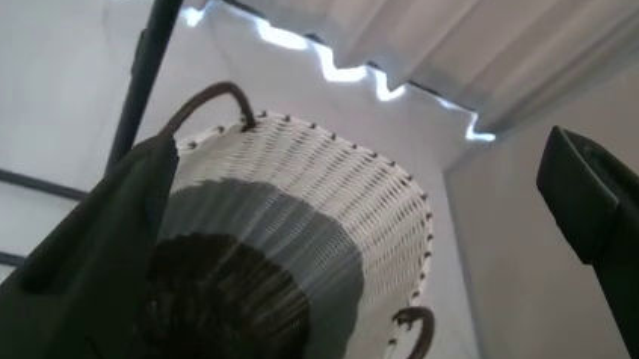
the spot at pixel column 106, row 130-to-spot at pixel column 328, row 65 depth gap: 0.393 metres.
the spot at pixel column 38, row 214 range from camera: 0.832 metres.
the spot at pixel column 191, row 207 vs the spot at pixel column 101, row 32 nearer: The spot at pixel column 191, row 207.
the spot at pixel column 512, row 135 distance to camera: 1.278 metres.
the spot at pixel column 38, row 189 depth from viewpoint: 0.850 metres.
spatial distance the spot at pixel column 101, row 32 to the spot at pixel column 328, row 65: 0.584 metres.
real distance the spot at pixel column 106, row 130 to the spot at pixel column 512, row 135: 0.979 metres.
